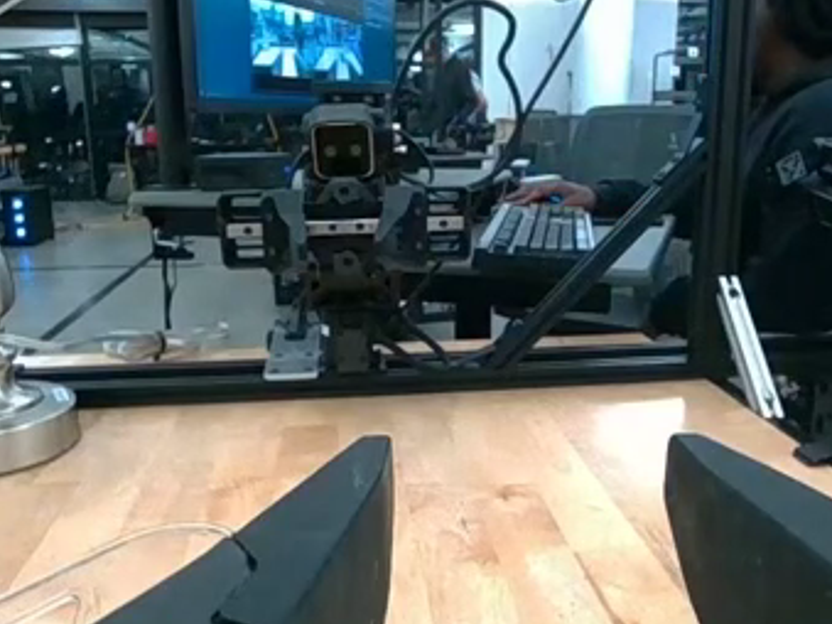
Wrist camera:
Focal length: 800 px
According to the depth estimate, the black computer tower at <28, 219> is 551.9 cm from the camera.
